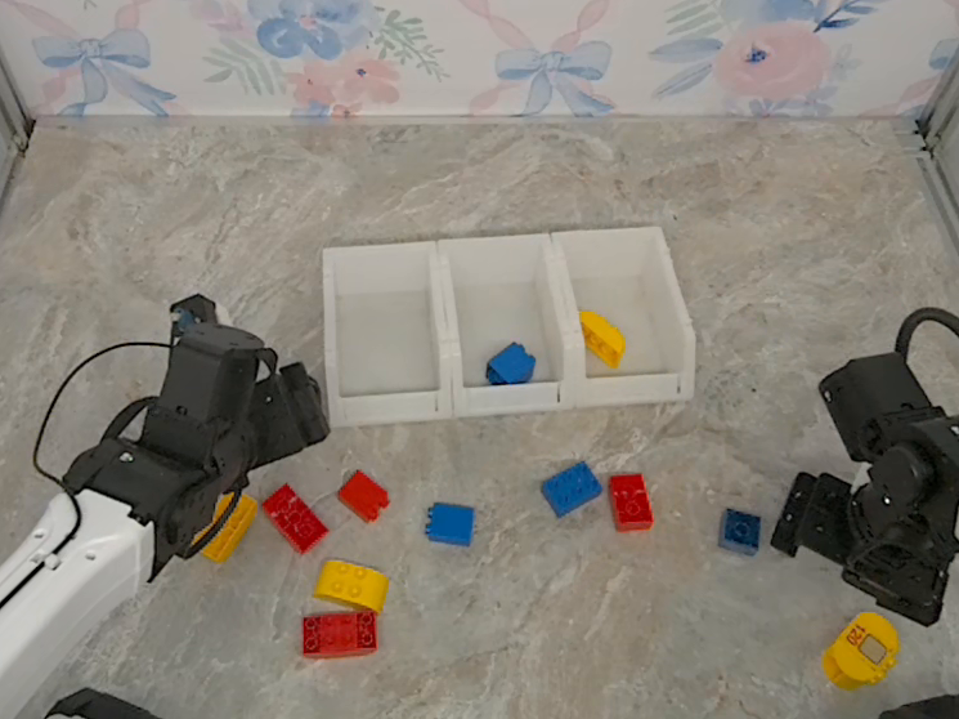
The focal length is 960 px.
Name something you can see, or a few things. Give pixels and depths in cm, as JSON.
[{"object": "yellow printed lego piece", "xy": [866, 646], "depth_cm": 80.6}, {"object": "long red lego brick", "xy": [297, 521], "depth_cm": 88.6}, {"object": "dark blue lego brick", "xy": [740, 532], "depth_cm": 88.3}, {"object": "blue lego brick", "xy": [446, 523], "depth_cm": 90.8}, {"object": "yellow lego brick", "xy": [367, 586], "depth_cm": 85.8}, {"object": "red lego brick", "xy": [321, 633], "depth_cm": 83.2}]
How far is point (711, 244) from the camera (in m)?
1.116
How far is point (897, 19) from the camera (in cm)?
114.5
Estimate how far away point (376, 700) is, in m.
0.808
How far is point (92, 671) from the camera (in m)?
0.824
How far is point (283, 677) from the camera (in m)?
0.820
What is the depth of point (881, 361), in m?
0.695
